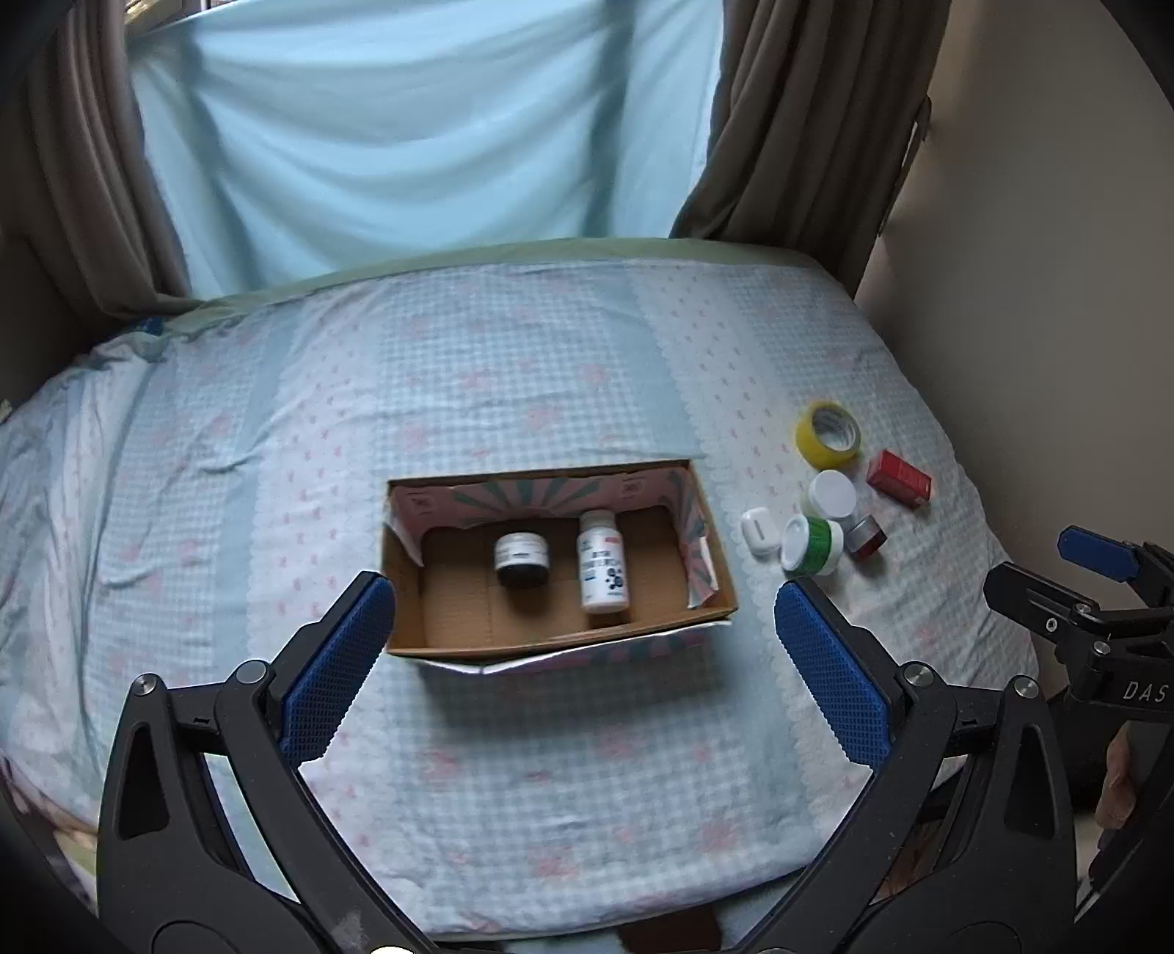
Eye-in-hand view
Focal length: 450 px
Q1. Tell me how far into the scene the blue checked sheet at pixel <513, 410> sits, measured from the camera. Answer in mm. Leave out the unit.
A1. 587

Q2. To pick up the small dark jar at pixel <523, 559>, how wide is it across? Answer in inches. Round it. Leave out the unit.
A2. 2

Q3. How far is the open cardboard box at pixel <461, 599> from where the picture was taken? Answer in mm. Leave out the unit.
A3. 446

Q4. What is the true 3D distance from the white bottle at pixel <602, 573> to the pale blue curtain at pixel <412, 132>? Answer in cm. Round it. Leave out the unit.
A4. 91

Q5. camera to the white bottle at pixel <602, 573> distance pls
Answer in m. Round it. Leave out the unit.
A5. 0.44

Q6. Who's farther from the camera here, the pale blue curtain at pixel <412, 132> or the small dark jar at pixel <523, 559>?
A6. pale blue curtain

